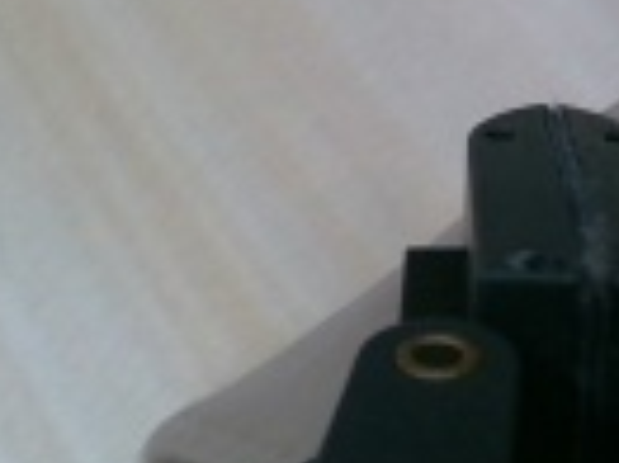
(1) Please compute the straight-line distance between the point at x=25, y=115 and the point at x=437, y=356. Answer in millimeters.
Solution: Roughly 102 mm in a straight line.
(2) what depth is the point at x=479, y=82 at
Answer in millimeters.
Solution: 143 mm.
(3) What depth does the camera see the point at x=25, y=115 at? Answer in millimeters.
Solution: Maybe 157 mm.
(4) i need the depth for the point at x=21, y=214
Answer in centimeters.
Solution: The point at x=21, y=214 sits about 15.1 cm away.
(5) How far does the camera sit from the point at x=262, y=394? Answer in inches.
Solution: 4.6 in from the camera.
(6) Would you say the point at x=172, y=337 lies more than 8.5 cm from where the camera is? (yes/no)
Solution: yes
